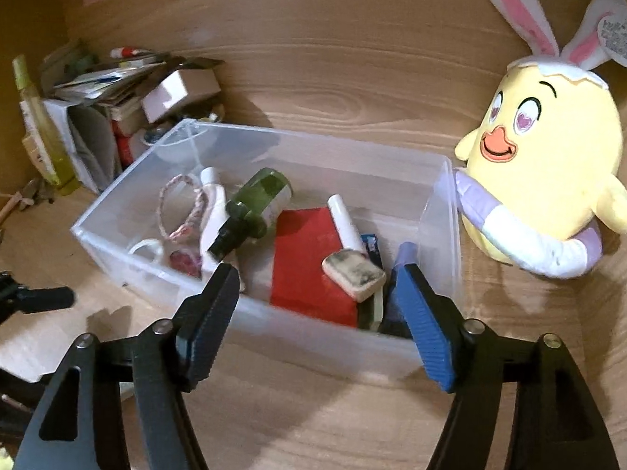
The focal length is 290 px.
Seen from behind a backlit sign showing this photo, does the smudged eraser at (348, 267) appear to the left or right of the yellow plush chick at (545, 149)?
Right
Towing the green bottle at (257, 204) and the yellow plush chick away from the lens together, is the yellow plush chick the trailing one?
Yes
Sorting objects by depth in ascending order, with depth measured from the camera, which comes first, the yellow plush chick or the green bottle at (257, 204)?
The yellow plush chick
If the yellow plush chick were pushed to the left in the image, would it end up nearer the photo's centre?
Yes
